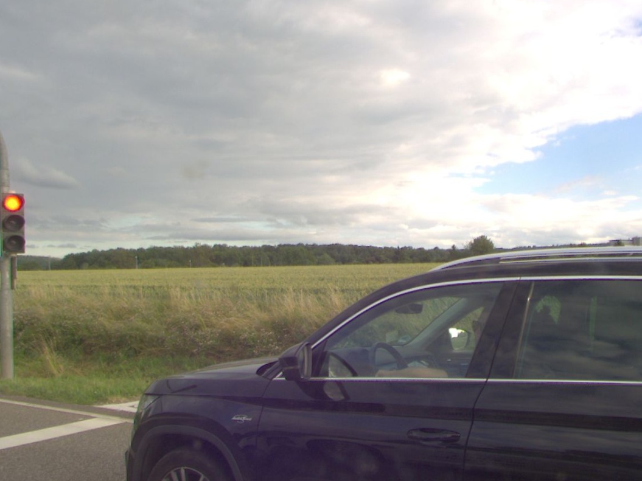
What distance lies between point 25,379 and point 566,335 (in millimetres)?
10339

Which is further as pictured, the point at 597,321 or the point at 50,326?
the point at 50,326

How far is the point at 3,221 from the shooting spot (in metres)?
11.6

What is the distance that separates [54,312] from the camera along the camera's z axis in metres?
16.1

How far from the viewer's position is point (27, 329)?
54.1 feet

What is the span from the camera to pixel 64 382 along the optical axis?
10040 millimetres

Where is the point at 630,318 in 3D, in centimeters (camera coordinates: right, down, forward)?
(116, 28, 218)

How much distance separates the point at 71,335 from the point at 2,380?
503cm

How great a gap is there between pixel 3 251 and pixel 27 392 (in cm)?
344

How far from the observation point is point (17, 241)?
11.7 metres

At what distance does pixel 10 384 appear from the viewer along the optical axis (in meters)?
9.88

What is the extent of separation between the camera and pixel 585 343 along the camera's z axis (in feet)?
7.10

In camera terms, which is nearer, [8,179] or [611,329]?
[611,329]

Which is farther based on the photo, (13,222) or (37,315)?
(37,315)

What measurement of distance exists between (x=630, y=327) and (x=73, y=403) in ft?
26.3

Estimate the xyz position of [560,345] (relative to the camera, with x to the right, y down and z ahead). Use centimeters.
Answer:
(91, 39, 223)

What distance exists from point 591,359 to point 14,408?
26.0 feet

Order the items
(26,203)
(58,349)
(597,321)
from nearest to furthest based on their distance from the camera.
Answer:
1. (597,321)
2. (26,203)
3. (58,349)

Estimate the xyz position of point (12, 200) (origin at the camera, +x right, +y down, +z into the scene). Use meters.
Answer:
(-5.84, -0.70, 11.64)

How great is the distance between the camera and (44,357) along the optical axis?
14.9 m

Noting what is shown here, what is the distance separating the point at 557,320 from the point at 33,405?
7.94 meters

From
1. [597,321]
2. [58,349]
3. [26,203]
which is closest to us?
[597,321]

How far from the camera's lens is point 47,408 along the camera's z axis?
8.07 meters
